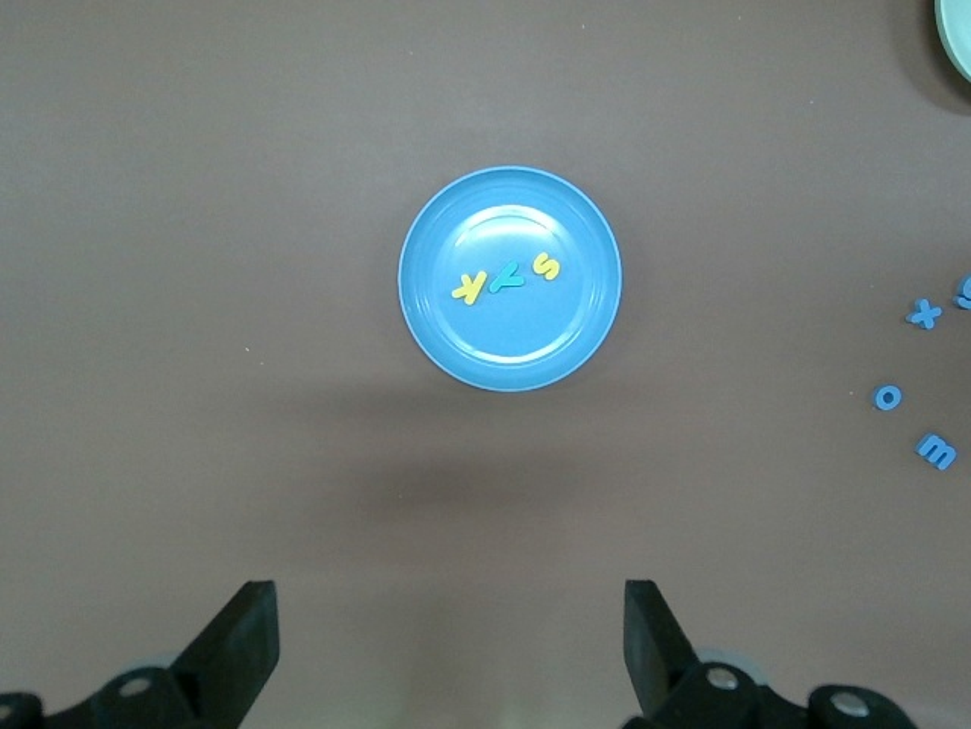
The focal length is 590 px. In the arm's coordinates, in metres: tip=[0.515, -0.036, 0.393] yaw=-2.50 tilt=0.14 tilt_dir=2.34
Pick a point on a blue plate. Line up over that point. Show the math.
Blue plate: at (510, 258)
Spot straight below the gripper: (471, 344)
Error right in the image ≈ 0.037 m
Error up in the image ≈ 0.077 m
Image right, in the arm's axes = (cos(yaw), sin(yaw)) = (cos(-2.50), sin(-2.50)) = (-0.801, -0.598)
Image up, in the arm's axes = (-sin(yaw), cos(yaw)) = (0.598, -0.801)
Move = error right · image right + error up · image up = 0.037 · (-0.801, -0.598) + 0.077 · (0.598, -0.801) = (0.016, -0.084) m
New position = tip + move = (0.515, -0.036) + (0.016, -0.084) = (0.531, -0.120) m
Length of the move = √(0.016² + (-0.084)²) = 0.086 m
Lined up to begin with (within 0.02 m)? 0.086 ≥ 0.02, so no
